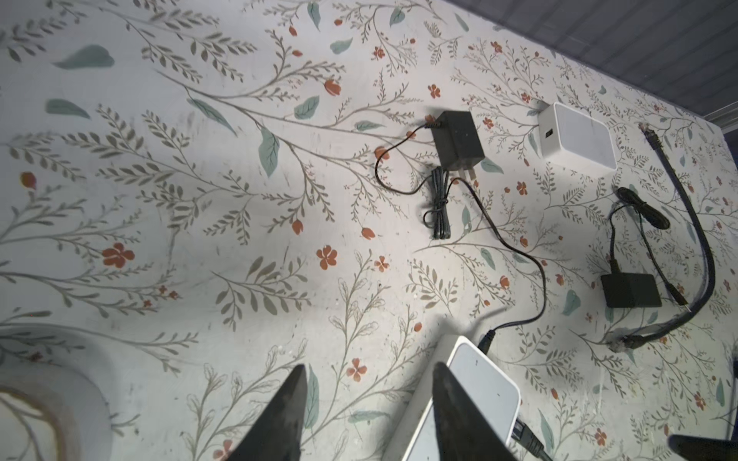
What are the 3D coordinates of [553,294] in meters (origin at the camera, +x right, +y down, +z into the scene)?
(0.192, 0.063, 0.270)

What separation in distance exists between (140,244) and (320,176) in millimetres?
127

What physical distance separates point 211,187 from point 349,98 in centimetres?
14.4

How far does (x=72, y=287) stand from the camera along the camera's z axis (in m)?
0.148

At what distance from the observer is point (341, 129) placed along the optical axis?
23.5 cm

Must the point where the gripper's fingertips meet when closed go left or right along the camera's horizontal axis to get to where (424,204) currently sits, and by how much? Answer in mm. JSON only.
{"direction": "right", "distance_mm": 53}

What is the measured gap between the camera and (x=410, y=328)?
8.22 inches

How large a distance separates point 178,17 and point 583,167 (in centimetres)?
45.2

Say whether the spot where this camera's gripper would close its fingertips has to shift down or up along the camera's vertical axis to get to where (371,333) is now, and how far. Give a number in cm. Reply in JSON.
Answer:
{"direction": "down", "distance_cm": 2.2}

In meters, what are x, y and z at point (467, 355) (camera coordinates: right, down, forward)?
(0.074, 0.088, 0.195)

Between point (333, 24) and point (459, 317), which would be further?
point (333, 24)

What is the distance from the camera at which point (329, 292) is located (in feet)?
0.637

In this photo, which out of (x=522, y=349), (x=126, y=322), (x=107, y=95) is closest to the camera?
(x=126, y=322)

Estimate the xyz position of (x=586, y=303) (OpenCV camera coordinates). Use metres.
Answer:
(0.238, 0.075, 0.283)

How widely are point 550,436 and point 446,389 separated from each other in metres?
0.234

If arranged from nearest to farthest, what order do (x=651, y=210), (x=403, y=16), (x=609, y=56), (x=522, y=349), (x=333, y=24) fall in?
(x=522, y=349)
(x=333, y=24)
(x=403, y=16)
(x=651, y=210)
(x=609, y=56)

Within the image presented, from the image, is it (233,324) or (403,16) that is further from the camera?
(403,16)

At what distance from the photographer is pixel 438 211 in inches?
9.03

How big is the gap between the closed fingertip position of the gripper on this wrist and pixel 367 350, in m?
0.105

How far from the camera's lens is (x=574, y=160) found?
31.9 centimetres

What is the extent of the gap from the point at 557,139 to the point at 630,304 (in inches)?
7.34

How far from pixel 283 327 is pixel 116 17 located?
0.249 metres

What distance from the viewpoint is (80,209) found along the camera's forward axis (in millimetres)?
158

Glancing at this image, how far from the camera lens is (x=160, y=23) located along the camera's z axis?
204 mm

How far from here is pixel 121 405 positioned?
14.2 cm

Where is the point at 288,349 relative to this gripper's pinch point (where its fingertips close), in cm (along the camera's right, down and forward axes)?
(-5.4, 2.5, 8.2)

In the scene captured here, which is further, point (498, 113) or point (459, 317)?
point (498, 113)
